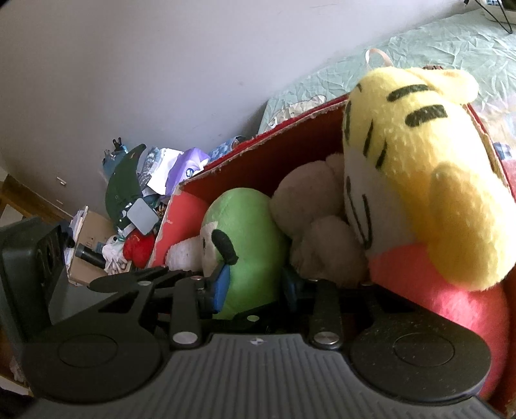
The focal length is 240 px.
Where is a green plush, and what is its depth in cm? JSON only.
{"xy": [241, 234], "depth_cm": 16.3}
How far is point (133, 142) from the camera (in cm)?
78.2
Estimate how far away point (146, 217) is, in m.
0.538
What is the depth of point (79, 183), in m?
1.136
